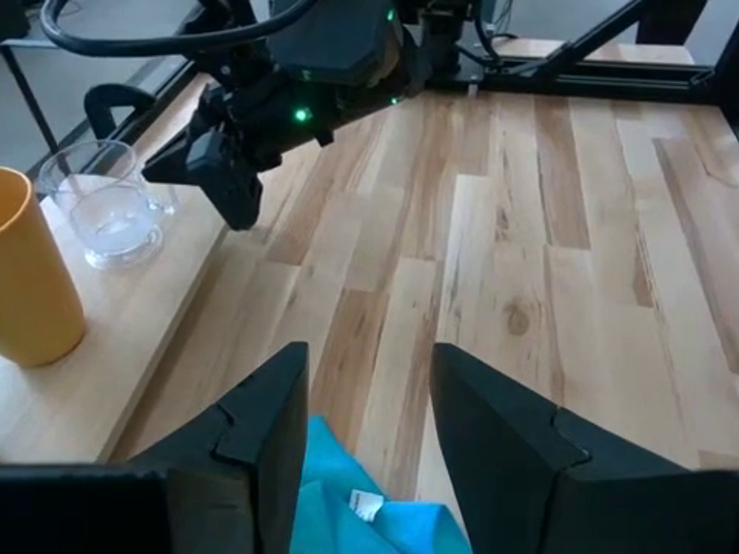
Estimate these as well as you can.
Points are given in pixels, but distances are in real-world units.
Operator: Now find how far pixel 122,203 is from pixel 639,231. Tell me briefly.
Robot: About 50.0 centimetres, straight-line.
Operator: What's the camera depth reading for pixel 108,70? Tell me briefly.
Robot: About 281.9 centimetres.
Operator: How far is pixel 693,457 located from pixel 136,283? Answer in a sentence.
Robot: I get 43.6 centimetres.
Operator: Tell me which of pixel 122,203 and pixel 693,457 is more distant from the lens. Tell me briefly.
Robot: Looks like pixel 122,203.
